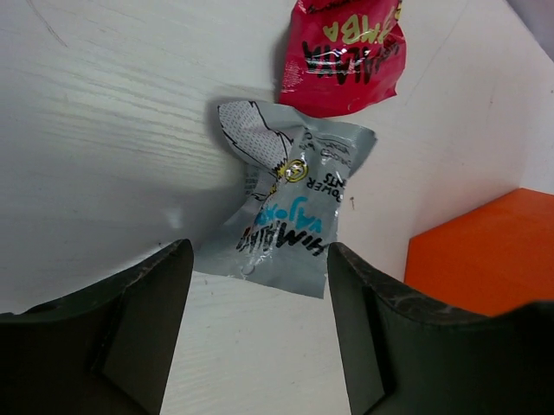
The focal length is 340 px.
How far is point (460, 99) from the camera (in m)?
0.26
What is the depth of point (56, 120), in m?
0.12
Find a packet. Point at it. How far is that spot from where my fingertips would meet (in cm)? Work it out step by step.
Where the fingertips would meet: pixel (258, 249), depth ≈ 14.9 cm
Packet: pixel (300, 157), depth ≈ 15.5 cm
Forward = object depth − fingertip depth = 15.5 − 14.9 = 0.6 cm
Right of the fingertips ≈ 1.9 cm
Down from the fingertips ≈ -4.1 cm
Total distance = √(forward² + right² + down²) = √(0.6² + 1.9² + (-4.1)²) = 4.6 cm
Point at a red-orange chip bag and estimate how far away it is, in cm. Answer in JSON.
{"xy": [344, 64], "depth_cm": 16.3}
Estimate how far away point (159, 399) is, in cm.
11.0
